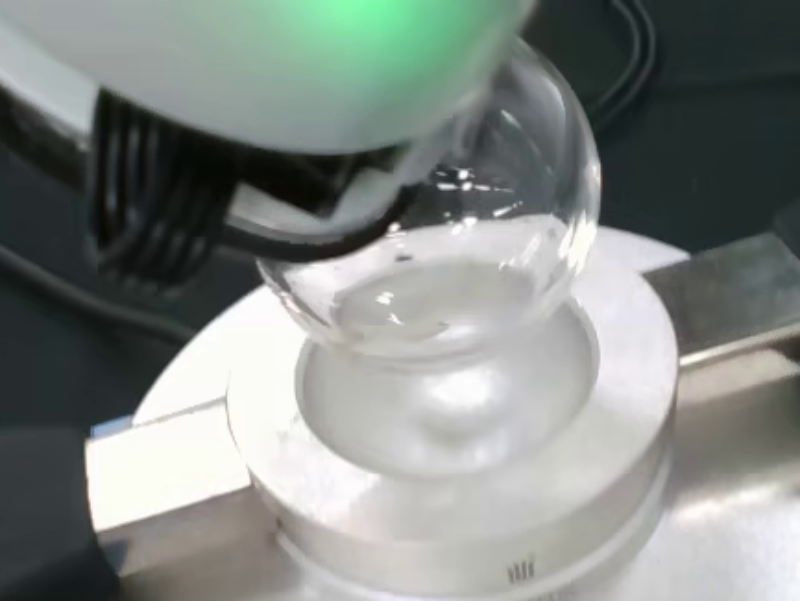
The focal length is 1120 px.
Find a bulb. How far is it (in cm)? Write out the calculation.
Position in the image: (479, 259)
Endpoints: (334, 348), (590, 132)
Apparent span = √((590 − 334)² + (348 − 132)²) = 335 px
True span ≈ 4.7 cm
Distance from the camera = focal length × true span ÷ apparent span = 1120 × 4.7 ÷ 335 = 15.7 cm
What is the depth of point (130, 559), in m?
0.198
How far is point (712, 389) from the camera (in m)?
0.199
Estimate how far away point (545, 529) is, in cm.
17.7
